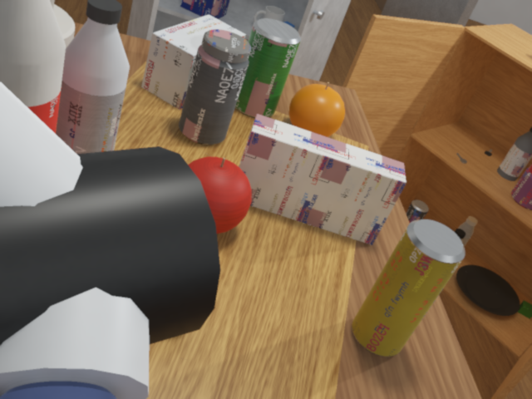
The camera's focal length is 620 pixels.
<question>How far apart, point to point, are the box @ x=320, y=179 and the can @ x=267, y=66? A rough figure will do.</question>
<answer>214 mm</answer>
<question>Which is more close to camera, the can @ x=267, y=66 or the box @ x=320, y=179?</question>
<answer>The box</answer>
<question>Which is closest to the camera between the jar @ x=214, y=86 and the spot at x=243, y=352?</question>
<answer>The spot at x=243, y=352</answer>
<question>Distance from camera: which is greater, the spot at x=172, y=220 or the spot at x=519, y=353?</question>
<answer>The spot at x=519, y=353</answer>
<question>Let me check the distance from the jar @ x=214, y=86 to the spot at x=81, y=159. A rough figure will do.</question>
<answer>425 mm</answer>
